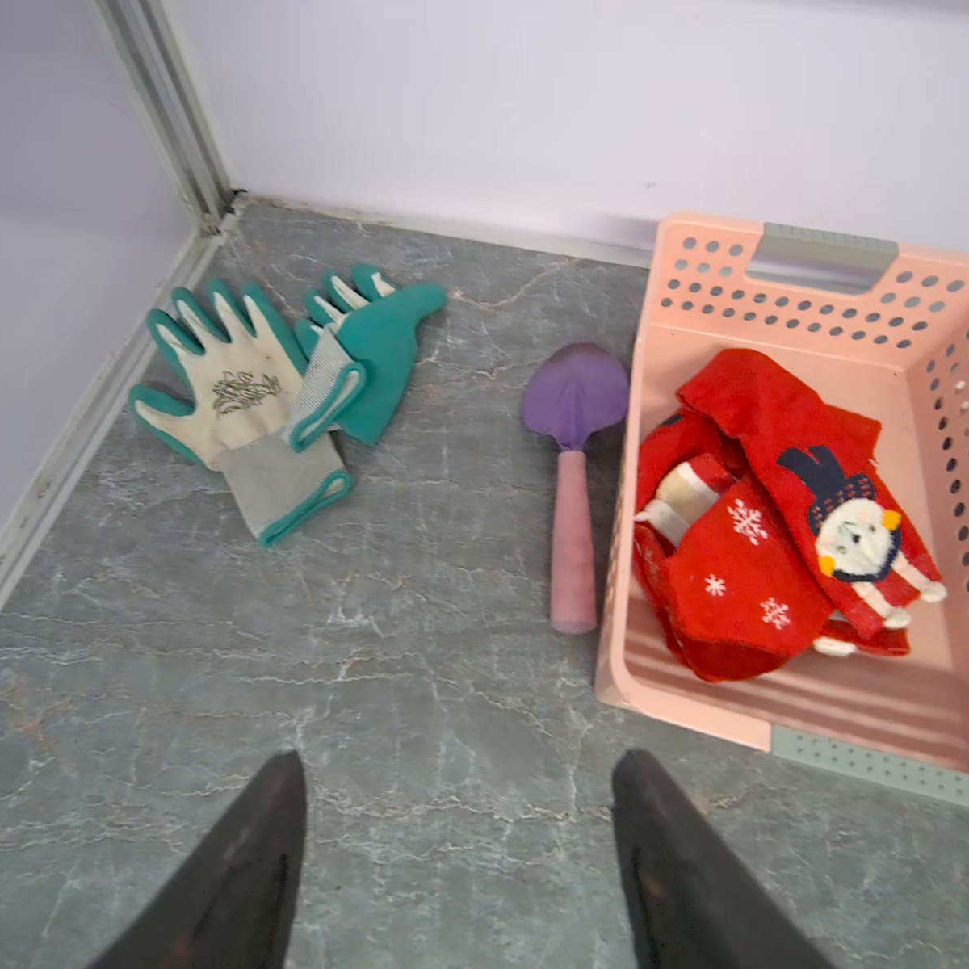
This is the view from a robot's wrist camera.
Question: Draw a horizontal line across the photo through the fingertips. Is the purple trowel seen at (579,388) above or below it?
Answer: above

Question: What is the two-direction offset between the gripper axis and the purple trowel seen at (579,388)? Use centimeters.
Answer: 8.9 right / 2.7 down

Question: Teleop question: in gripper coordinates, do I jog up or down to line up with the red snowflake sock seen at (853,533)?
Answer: down

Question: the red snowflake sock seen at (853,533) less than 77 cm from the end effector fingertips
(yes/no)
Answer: yes

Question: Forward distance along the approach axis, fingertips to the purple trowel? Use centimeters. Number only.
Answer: 29.1

